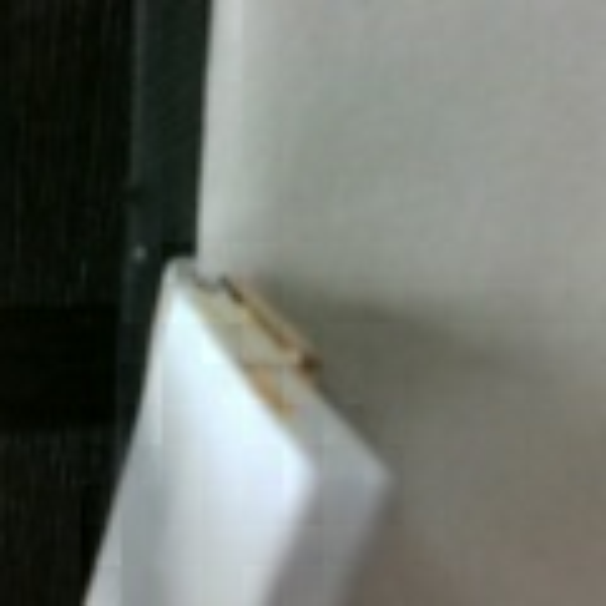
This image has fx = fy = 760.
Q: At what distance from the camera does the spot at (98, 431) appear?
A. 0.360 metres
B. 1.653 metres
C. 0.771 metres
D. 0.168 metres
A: D
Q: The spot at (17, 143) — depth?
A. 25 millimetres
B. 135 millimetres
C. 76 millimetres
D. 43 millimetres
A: B
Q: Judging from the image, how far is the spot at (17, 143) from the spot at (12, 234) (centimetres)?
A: 1.7 centimetres
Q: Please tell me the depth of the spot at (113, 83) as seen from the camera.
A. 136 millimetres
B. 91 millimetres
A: A
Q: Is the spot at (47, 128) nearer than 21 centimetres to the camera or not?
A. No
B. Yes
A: B
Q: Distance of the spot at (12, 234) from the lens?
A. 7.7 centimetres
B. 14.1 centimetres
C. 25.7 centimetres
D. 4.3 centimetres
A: B
